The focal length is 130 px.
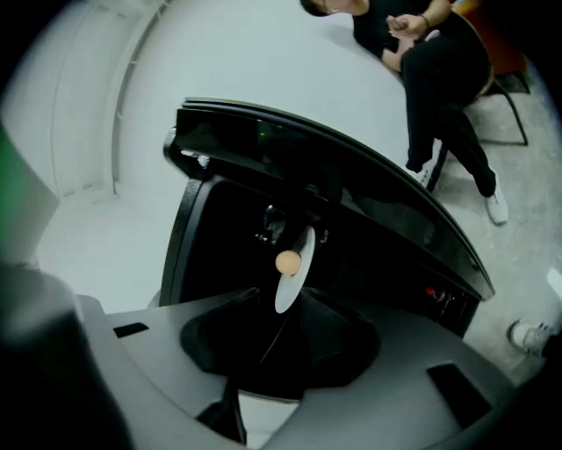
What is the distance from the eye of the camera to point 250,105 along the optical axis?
0.234 ft

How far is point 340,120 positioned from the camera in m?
0.50

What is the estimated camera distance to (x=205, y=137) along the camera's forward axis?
0.09 m

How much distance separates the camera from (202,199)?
0.14 metres

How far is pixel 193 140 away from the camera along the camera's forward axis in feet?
0.30

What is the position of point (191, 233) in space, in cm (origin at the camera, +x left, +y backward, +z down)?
(9.9, -13.5, 1.2)

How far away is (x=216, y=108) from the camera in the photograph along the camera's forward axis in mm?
71

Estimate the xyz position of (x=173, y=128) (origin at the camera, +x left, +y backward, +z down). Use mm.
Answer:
(99, -89, -88)

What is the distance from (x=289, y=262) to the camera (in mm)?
202

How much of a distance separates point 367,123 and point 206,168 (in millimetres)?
706

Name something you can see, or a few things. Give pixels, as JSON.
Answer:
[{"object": "inner plate", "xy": [300, 250]}, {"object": "dark fridge", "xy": [351, 185]}]

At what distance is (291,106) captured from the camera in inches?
22.24

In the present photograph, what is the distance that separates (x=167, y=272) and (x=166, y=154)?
0.14 metres

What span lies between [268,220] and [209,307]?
0.429ft
